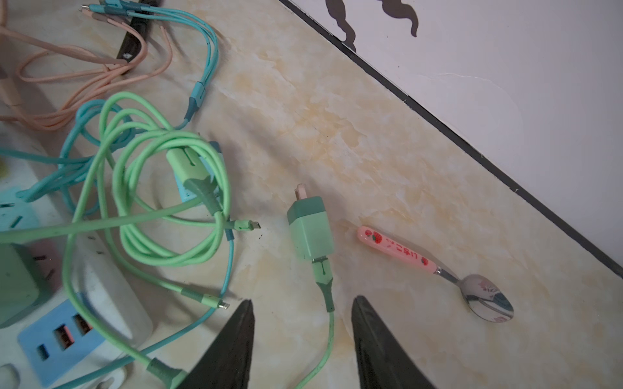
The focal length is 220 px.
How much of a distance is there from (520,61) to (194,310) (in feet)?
1.377

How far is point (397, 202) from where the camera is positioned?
252mm

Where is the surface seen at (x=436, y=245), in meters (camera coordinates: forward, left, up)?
(0.245, -0.150, -0.061)

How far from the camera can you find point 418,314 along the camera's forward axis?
0.215m

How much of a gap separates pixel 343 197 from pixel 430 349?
6.21 inches

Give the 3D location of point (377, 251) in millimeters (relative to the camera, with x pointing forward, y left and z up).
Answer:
(227, -77, -62)

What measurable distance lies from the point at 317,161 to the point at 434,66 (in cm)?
21.7

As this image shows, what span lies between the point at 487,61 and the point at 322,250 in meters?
0.303

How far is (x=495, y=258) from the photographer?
25.8 cm

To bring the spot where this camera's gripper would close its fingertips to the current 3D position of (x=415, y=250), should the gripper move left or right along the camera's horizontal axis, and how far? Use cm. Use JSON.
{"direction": "right", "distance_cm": 12.1}

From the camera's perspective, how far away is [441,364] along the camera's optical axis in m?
0.205

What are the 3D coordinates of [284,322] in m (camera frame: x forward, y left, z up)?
(0.187, 0.016, -0.108)

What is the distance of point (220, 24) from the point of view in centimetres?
27.6

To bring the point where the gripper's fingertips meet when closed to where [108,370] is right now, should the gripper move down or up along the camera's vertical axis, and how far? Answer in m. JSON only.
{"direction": "down", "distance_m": 0.052}

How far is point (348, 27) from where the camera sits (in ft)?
1.073

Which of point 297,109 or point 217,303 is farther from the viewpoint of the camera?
point 297,109

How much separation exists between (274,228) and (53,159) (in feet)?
0.509

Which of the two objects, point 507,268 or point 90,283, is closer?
point 90,283

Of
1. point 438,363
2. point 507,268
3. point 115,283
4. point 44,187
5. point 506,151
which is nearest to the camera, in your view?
point 44,187

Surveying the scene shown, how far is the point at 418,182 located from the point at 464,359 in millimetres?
172

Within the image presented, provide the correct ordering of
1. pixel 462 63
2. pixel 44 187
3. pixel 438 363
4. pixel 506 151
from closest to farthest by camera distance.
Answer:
pixel 44 187
pixel 438 363
pixel 462 63
pixel 506 151

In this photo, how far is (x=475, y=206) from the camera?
27.6 centimetres

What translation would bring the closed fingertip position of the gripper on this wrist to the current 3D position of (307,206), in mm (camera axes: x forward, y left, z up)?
(88, -3, 35)

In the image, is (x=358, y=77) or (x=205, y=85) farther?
(x=358, y=77)

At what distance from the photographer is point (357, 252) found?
0.222 meters

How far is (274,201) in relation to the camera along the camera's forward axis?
21.9 cm

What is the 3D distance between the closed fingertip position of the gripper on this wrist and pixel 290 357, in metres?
0.118
